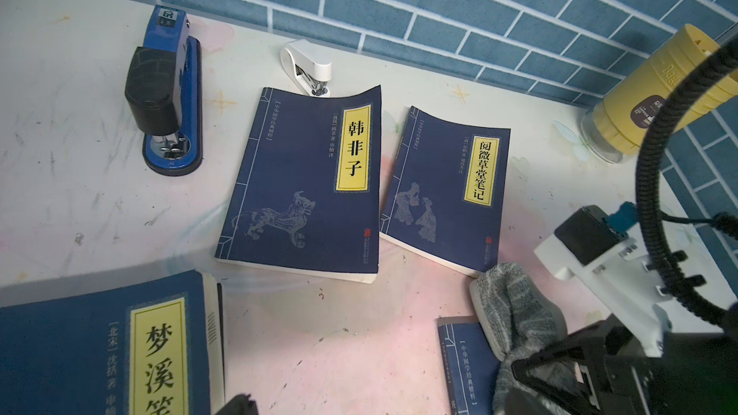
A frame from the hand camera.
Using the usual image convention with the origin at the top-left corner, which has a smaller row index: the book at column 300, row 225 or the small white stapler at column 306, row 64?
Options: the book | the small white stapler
the small white stapler
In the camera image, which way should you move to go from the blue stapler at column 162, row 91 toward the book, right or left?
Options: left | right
right
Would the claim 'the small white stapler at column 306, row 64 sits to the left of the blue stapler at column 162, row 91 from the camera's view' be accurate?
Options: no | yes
no
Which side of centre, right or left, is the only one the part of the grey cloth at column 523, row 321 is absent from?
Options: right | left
left
